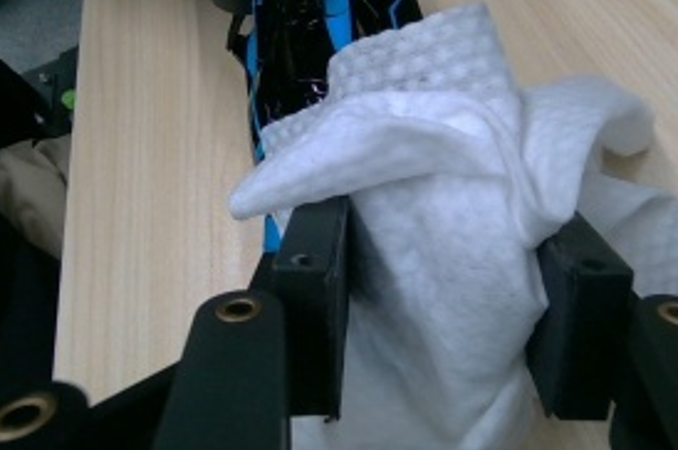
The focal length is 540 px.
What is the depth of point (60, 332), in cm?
17.0
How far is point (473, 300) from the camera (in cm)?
8.2
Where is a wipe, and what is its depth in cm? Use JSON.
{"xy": [459, 152], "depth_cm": 8.6}
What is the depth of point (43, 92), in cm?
131.8
